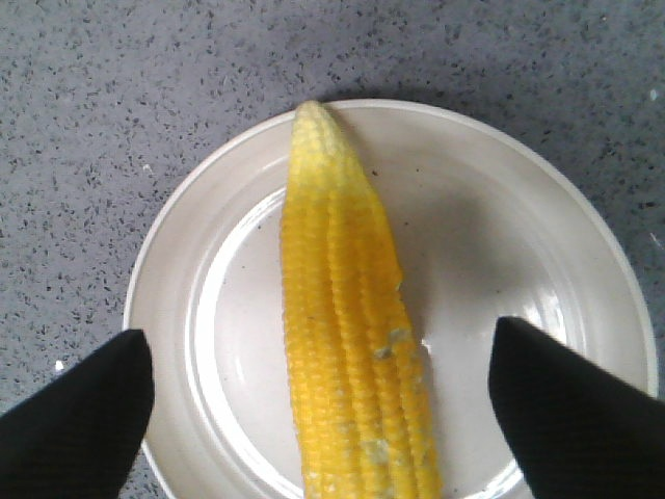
* **forward gap from fingertips along the tool axis to the white plate:** 7.8cm
* **forward gap from fingertips along the tool axis to the corn:** 3.6cm
* **the corn left/right of gripper:** right
